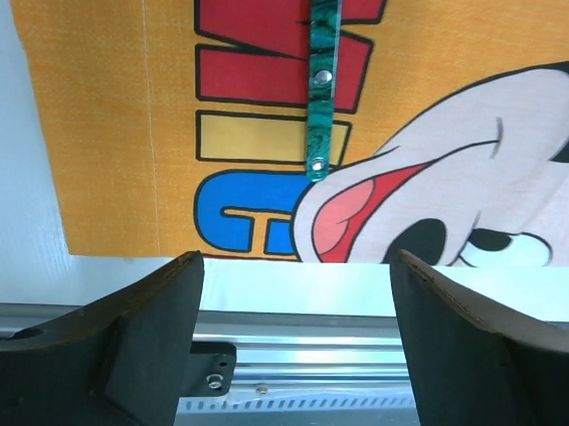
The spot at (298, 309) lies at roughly 291 mm from the camera.
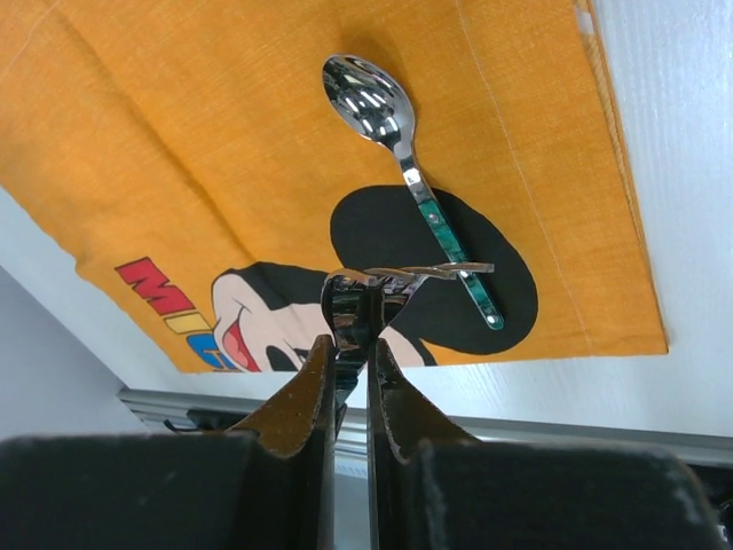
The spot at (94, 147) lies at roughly 372 mm from the camera.
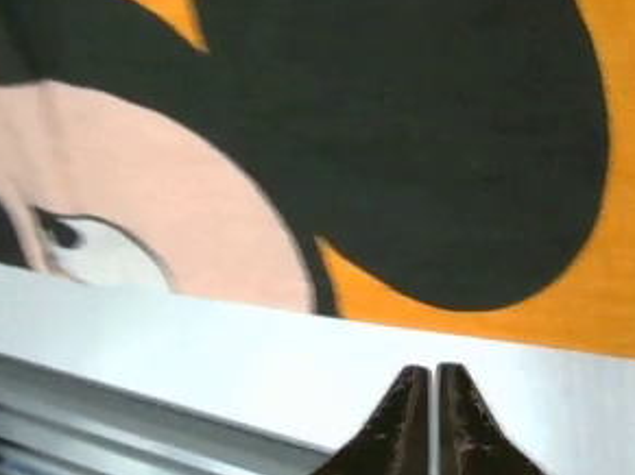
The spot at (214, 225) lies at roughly 326 mm from the camera.
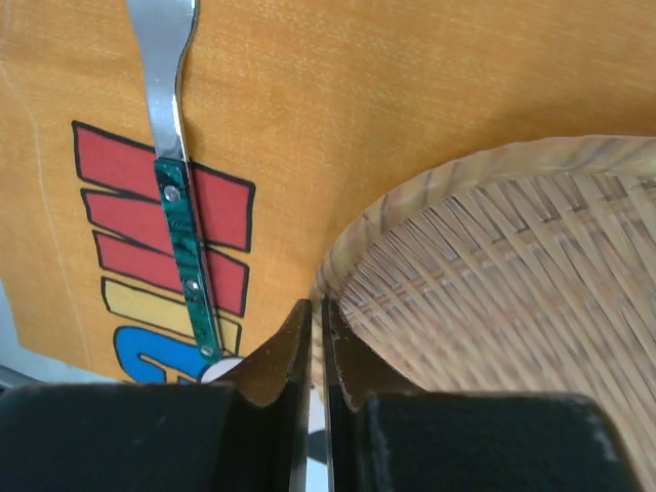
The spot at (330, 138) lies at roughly 125 mm from the camera.
